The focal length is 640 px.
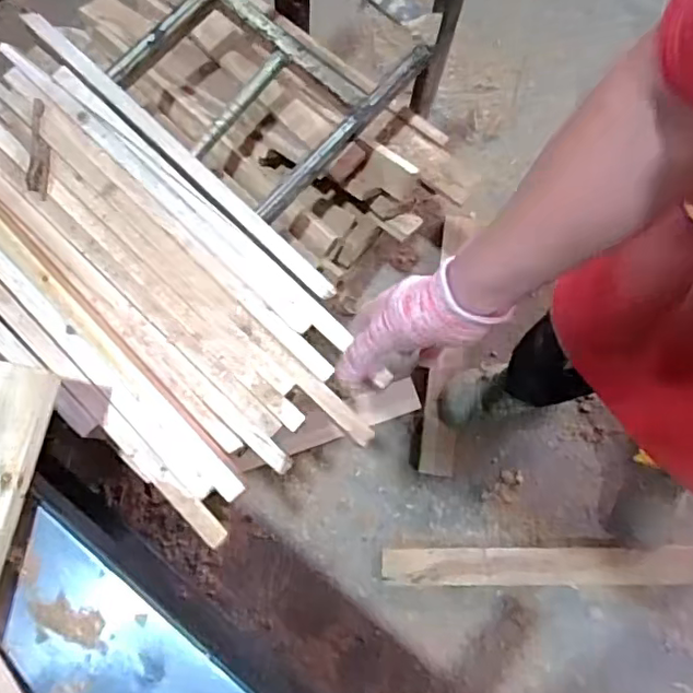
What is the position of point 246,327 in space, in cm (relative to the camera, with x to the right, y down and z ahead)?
(-10.2, -2.0, 64.5)

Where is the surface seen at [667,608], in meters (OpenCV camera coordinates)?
(0.565, 0.460, 1.200)

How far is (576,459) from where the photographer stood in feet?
4.04

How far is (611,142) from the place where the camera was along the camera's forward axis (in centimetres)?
36.6

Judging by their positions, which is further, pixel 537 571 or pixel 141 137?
pixel 537 571

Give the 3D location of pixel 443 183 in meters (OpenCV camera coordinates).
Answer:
(0.138, -0.237, 0.922)

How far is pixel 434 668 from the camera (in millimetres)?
1168

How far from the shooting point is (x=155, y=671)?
1.482ft

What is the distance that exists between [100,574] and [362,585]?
793mm

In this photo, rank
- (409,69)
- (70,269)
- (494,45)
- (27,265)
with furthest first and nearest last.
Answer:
(494,45) → (409,69) → (70,269) → (27,265)

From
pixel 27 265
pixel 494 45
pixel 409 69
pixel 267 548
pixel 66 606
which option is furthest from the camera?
pixel 494 45

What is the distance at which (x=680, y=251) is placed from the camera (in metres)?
0.53

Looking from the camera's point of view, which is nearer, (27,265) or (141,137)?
(27,265)

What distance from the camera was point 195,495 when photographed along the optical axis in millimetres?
557

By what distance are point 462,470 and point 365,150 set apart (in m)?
0.63

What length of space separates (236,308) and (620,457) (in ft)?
2.89

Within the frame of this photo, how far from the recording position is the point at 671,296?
22.67 inches

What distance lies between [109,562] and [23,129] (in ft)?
1.57

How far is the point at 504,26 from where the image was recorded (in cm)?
138.7

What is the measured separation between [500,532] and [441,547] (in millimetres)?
112

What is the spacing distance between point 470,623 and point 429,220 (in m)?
0.76

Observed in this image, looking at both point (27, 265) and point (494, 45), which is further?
point (494, 45)

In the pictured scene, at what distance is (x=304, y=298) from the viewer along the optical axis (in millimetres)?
655
